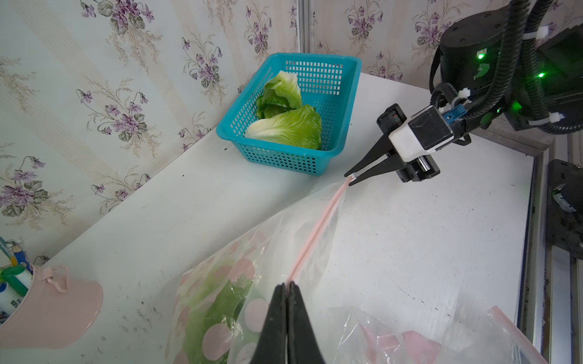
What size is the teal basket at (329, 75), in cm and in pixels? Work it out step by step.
Physical span ≈ 26.1 cm
Edge pixels: (239, 96), (350, 119)
Span in pixels = √((350 - 239)² + (119 - 96)²) = 113 px
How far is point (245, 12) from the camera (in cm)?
58.3
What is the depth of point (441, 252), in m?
0.348
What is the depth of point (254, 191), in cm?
45.7
